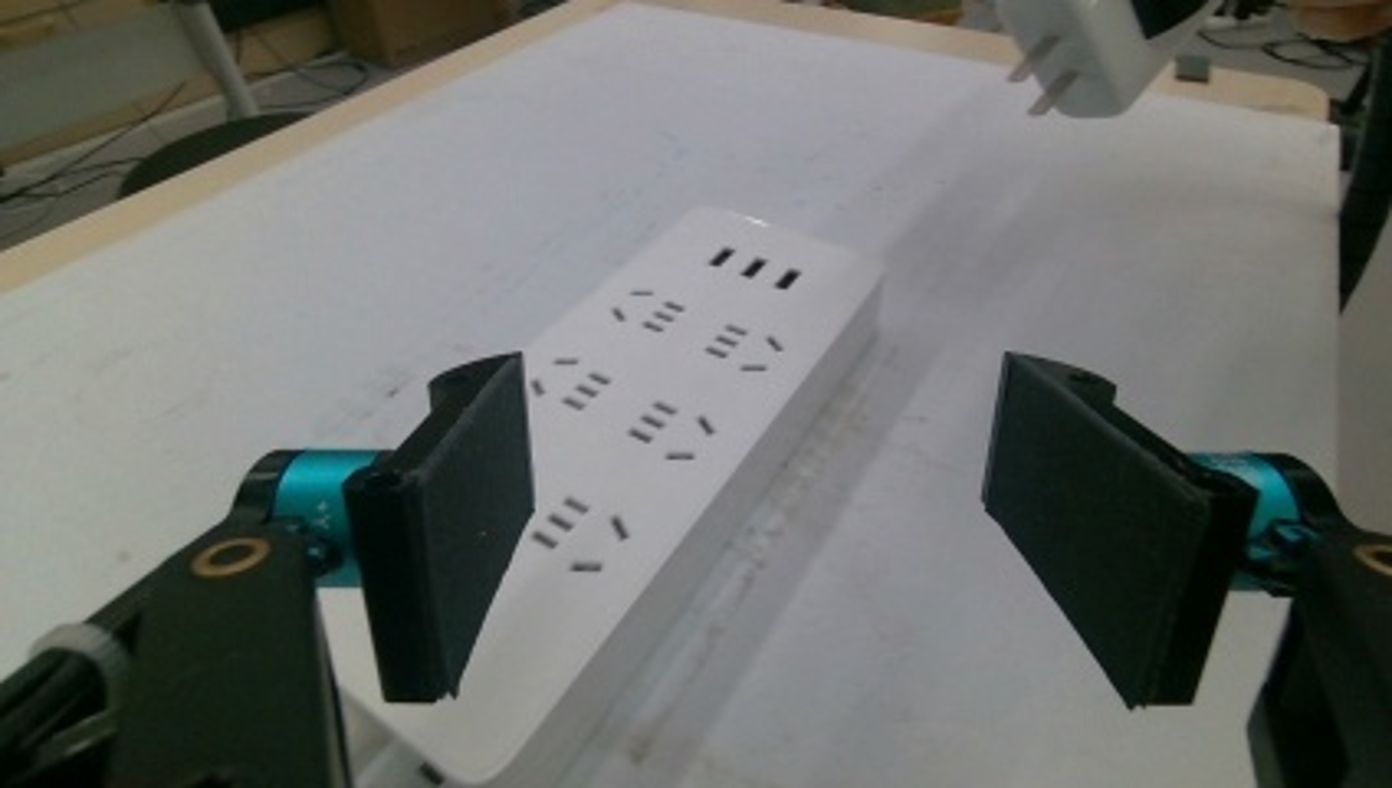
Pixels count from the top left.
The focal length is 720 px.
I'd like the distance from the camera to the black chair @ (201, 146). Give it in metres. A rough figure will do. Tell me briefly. Around 0.94 meters.
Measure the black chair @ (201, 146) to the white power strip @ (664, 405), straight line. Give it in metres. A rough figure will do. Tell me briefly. About 1.02 meters, straight-line.
